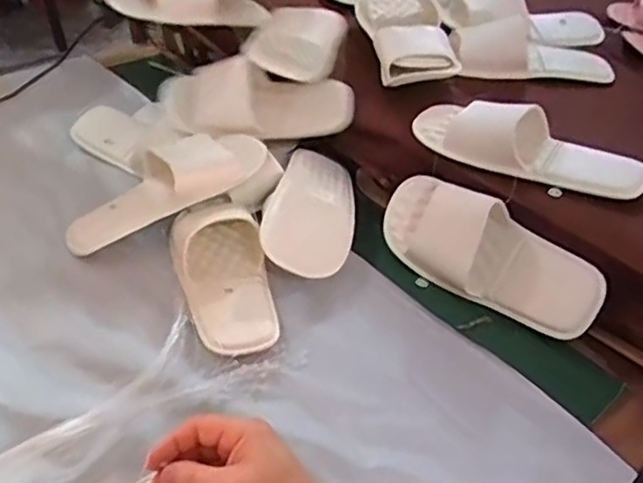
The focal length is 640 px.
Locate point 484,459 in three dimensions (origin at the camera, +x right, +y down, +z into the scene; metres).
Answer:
(0.139, 0.186, 0.547)

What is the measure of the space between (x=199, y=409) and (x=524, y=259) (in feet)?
1.169

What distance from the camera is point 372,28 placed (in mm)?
864

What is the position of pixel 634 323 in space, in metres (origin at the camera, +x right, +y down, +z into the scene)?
(0.299, 0.078, 0.612)

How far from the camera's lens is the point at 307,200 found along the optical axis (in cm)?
71.3

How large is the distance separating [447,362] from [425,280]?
4.61 inches

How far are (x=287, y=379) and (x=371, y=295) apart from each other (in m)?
0.130

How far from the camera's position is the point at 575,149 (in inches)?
27.53

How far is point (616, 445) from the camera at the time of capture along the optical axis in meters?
0.566

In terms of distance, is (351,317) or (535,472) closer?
(535,472)

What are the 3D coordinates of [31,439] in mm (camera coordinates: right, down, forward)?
(-235, 161, 521)

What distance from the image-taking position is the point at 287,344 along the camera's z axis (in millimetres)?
617

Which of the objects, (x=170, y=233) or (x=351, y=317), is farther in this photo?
(x=170, y=233)

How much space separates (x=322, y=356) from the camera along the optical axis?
60.7cm

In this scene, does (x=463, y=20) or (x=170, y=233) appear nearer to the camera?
(x=170, y=233)

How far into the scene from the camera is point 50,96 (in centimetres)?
94.9

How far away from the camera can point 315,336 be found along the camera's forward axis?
62.2cm

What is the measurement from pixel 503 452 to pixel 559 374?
107 mm

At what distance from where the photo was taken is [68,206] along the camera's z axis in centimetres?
76.3

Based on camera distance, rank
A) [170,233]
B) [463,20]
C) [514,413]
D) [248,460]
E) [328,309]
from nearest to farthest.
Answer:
1. [248,460]
2. [514,413]
3. [328,309]
4. [170,233]
5. [463,20]

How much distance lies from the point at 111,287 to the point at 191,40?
517 millimetres

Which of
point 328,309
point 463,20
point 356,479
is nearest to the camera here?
point 356,479

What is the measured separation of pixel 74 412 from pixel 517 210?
465 mm
